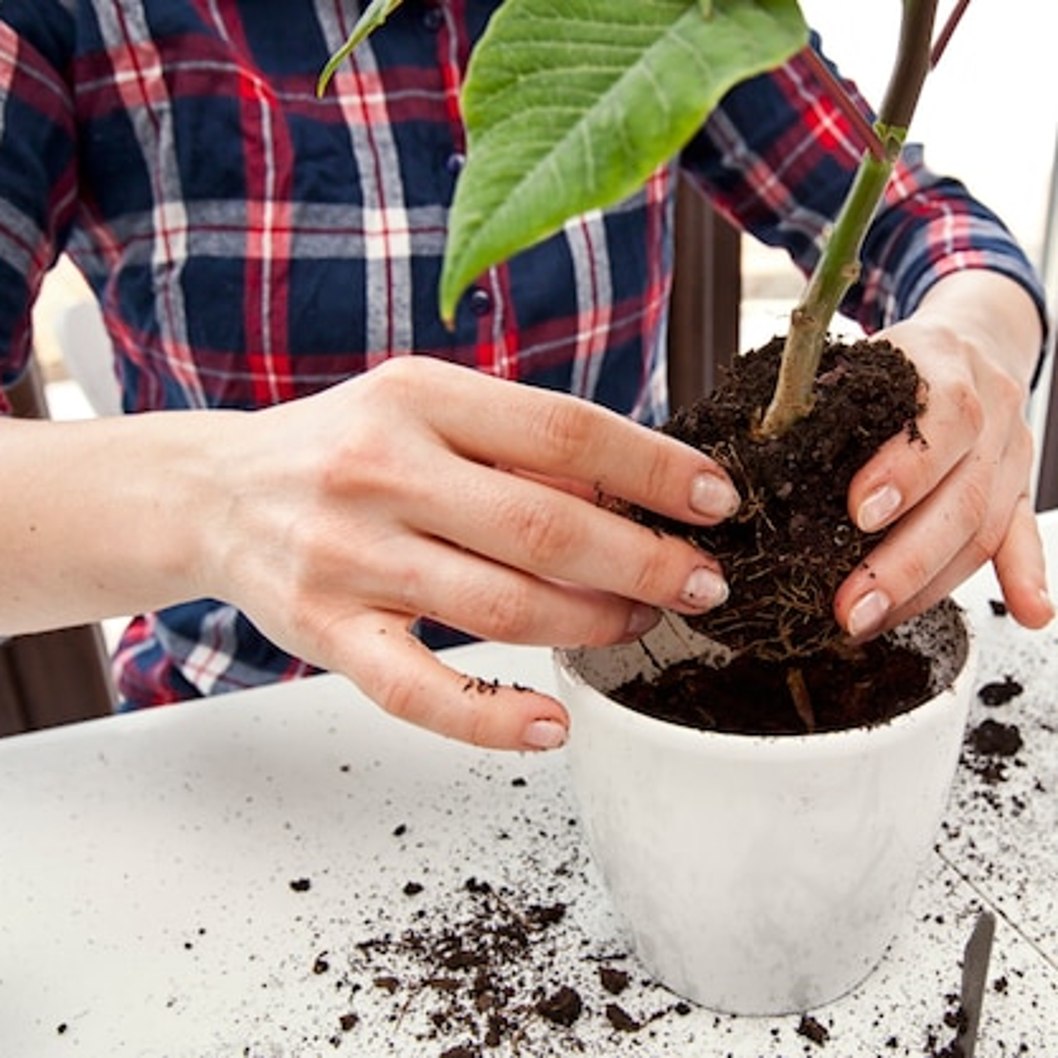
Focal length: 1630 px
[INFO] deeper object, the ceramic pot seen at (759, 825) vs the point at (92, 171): The point at (92, 171).
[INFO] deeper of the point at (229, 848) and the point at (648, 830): The point at (229, 848).
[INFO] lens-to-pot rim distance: 0.52 metres.
